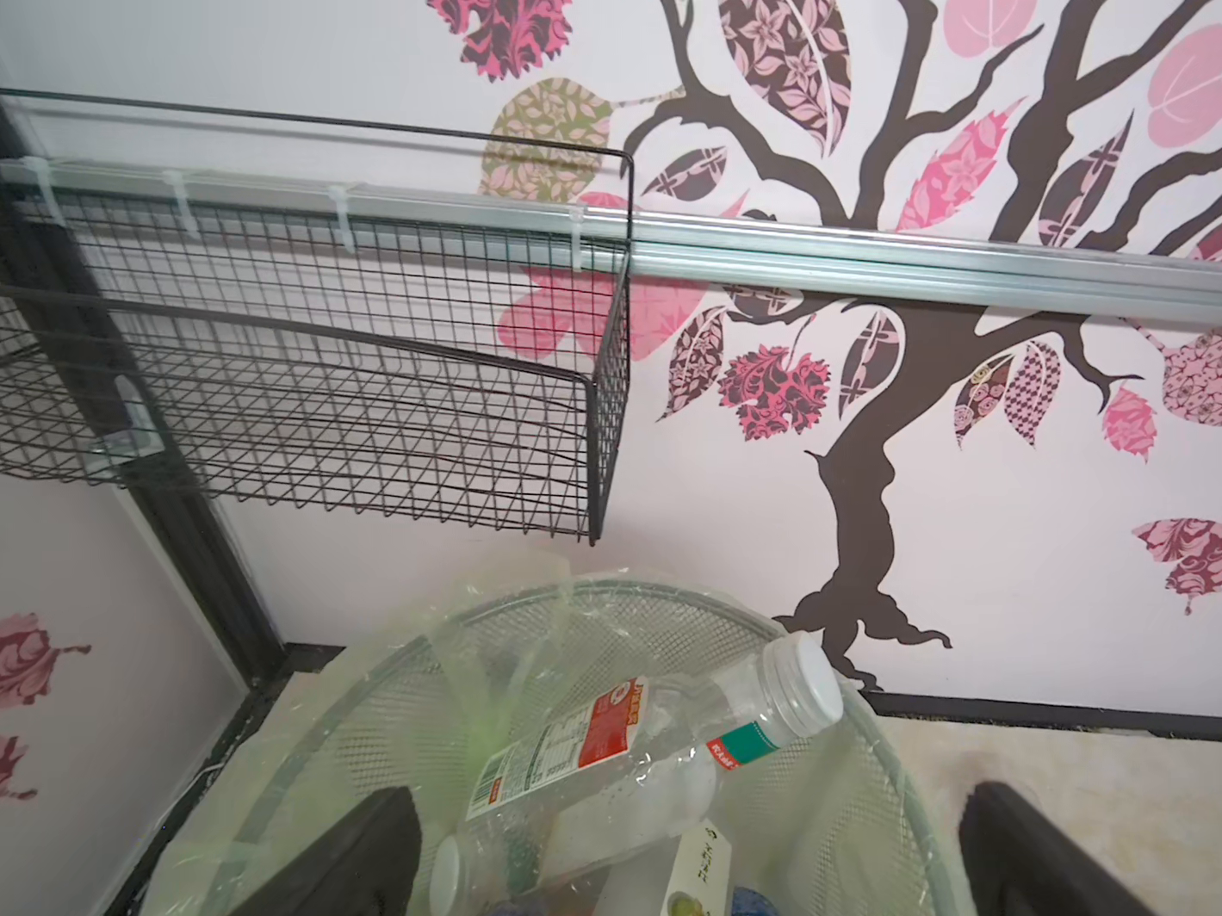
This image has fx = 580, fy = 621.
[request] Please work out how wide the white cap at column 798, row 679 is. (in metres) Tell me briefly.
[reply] My estimate is 0.03 m.
